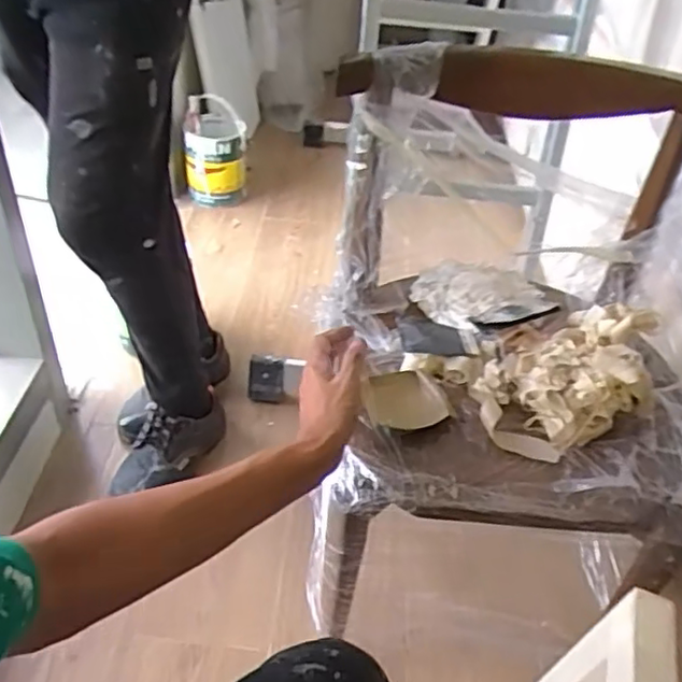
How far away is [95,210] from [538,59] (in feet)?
1.902

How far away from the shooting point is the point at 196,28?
5.801 ft

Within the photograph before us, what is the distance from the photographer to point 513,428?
0.786 meters

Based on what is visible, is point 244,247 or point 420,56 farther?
point 244,247

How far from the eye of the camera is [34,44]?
35.24 inches

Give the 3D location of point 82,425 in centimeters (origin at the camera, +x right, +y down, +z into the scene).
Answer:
(-49.7, 16.2, 132.5)

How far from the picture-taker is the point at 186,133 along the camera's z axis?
1.804 meters

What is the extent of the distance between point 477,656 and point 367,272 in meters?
0.544

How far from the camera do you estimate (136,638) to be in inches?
40.05

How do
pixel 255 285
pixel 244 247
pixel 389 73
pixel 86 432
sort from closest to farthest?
pixel 389 73 → pixel 86 432 → pixel 255 285 → pixel 244 247

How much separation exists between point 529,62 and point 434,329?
1.137ft

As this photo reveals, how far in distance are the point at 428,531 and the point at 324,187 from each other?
1719 millimetres

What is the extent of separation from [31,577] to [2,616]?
0.036m

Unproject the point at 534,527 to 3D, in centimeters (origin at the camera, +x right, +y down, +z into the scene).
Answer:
(20.5, 19.8, 73.3)

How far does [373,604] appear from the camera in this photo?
0.932m

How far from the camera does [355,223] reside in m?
0.900

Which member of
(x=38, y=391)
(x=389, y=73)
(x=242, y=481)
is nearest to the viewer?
(x=242, y=481)

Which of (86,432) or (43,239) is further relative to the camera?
(43,239)

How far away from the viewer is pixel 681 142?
2.733ft

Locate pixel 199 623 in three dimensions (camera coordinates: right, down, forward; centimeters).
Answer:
(-21.1, 42.2, 103.0)

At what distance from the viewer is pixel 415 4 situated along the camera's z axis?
1.089 m

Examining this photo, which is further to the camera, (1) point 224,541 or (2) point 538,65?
(2) point 538,65

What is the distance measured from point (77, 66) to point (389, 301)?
19.80 inches
